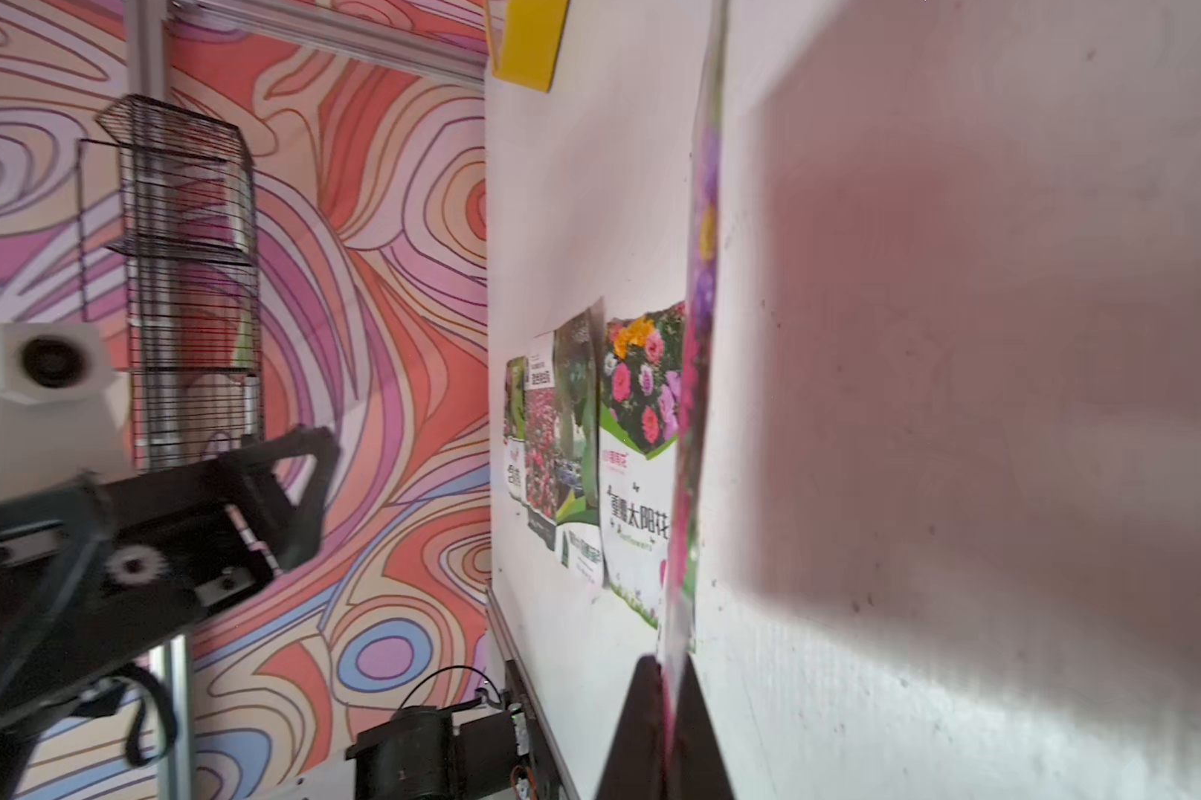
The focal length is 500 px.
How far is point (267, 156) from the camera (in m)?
0.656
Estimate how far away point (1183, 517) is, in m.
0.084
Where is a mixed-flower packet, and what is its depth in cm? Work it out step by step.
Position in the image: (642, 363)
Opposite edges: (629, 604), (644, 314)
Span in the image = sqrt((644 - 629)^2 + (604 - 314)^2) = 290 px
True span ≈ 15.5 cm
Distance = focal length * true span / span in the image = 500 * 15.5 / 290 = 26.7 cm
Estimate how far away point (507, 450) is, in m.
0.611
